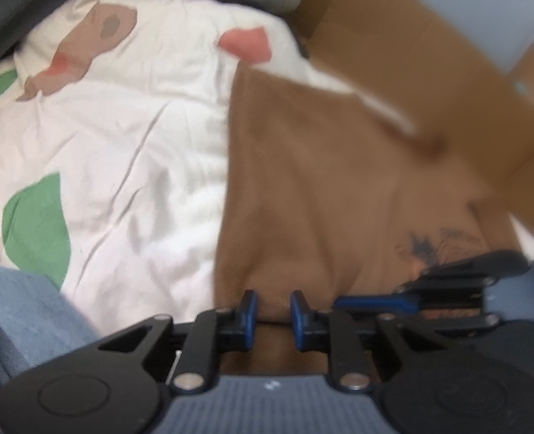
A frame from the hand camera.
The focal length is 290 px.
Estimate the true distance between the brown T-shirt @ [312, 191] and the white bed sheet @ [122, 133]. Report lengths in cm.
About 15.5 cm apart.
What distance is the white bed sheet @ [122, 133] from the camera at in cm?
18.6 cm.
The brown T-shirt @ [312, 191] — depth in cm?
22.1 cm.
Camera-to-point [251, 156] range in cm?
Depth: 21.0 cm.
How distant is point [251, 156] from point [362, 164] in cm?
That's roughly 12.1 cm.
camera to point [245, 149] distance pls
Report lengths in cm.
It's 20.9 cm away.
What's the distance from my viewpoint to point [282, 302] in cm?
Roughly 16.2 cm.
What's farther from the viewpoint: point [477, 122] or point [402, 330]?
The more distant is point [477, 122].
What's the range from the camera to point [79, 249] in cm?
Depth: 13.6 cm.
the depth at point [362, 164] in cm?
Estimated at 26.7 cm.
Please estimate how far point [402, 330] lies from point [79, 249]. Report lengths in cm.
16.5 cm or so.
